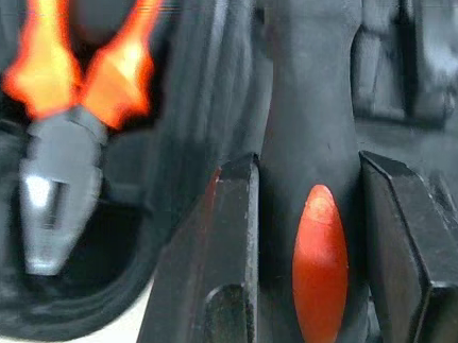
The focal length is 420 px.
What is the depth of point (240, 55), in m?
0.14
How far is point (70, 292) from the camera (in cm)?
11.7
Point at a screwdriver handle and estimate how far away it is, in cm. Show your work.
Location: (311, 275)
Edge pixels: (260, 179), (358, 179)
Size in the image = 358 - 260 = 98 px
Physical size ~ 1.9 cm
Distance from the camera = focal length * physical size / size in the image = 420 * 1.9 / 98 = 8.1 cm
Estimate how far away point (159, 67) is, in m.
0.14
